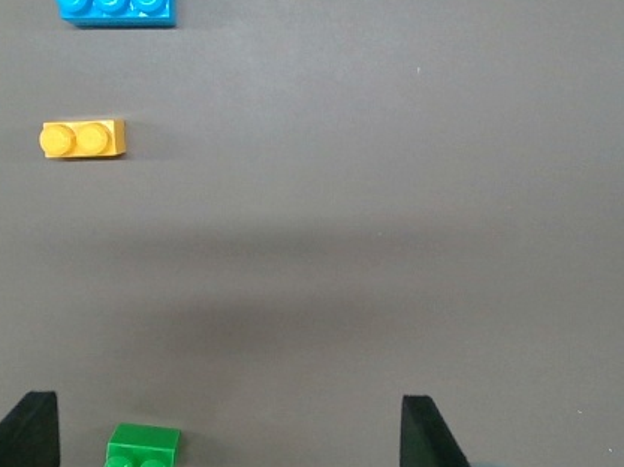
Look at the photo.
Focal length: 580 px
Assuming grippers parked at each side edge of the image and the closer one picks things up, will the right gripper pick up the blue brick at (106,2)?
Answer:
no
If something struck the green two-stud brick at (139,451) on its left as seen in the photo, would the green two-stud brick at (139,451) move toward the middle or the edge of the frame?
Answer:
the middle
